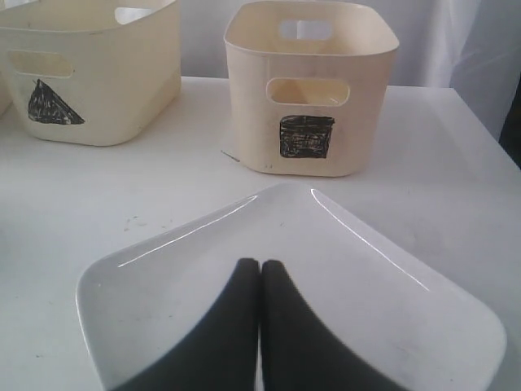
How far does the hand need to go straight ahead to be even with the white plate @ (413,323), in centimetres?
14.3 cm
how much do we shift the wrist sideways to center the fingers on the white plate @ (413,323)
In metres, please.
right 0.117 m
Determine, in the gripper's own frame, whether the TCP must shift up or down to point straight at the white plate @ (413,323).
down
